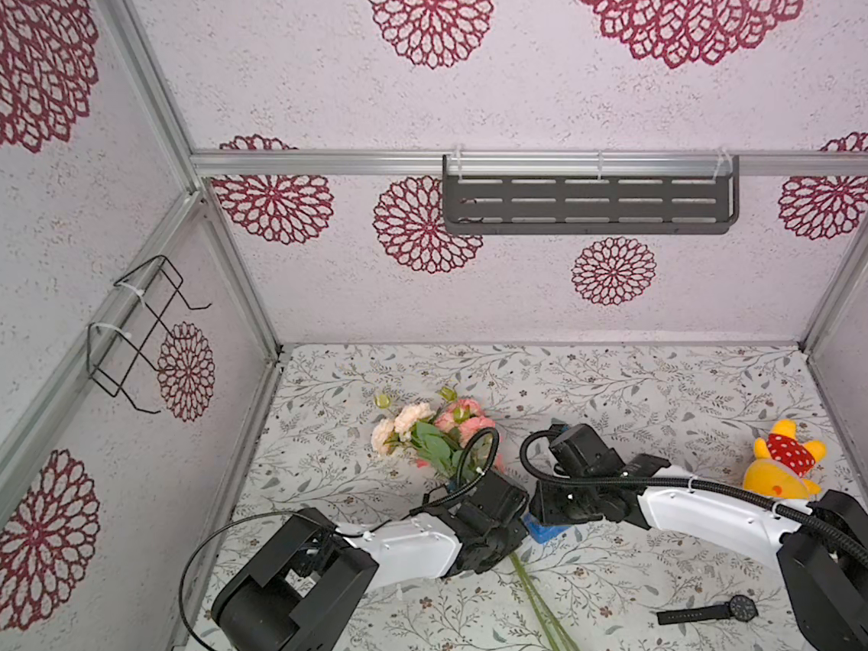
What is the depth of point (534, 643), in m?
0.85
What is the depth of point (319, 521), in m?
0.52
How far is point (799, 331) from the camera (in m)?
1.26
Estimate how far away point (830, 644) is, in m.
0.50
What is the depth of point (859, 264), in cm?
109.1
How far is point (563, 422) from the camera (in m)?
1.11
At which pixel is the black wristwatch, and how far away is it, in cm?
(743, 607), 87.3 cm
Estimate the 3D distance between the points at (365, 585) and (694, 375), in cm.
88.6
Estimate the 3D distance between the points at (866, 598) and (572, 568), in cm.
49.9
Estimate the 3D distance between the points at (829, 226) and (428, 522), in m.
0.93
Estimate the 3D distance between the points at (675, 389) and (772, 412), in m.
0.19
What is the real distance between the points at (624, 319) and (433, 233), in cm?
45.0
